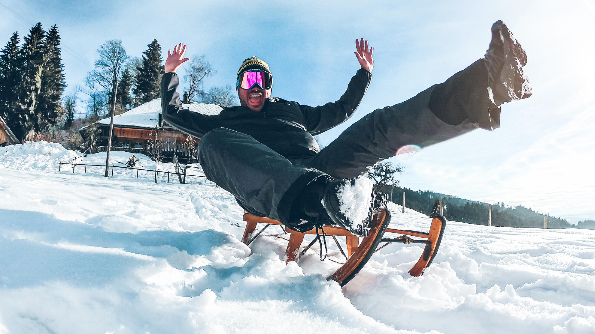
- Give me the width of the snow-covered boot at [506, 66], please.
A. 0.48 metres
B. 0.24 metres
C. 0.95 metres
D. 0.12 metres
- D. 0.12 metres
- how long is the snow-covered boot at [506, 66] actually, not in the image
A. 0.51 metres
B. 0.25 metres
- B. 0.25 metres
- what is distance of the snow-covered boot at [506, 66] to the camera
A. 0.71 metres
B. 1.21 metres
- B. 1.21 metres
